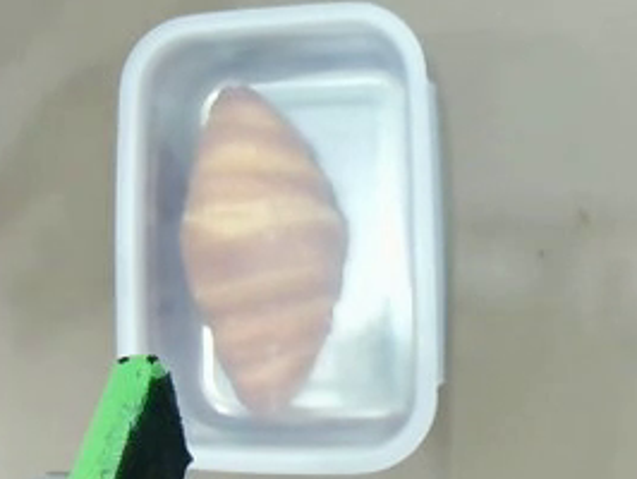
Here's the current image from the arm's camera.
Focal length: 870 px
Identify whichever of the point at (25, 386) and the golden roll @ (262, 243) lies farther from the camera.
Looks like the point at (25, 386).
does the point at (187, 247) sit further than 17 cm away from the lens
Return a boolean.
true
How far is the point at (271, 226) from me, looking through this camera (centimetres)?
Close to 36.6 cm.
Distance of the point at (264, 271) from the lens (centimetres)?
The point at (264, 271) sits about 36.7 cm away.
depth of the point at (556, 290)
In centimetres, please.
It's roughly 38.2 cm from the lens.
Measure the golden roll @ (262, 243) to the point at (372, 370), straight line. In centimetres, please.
Around 8.1 cm, point to point.
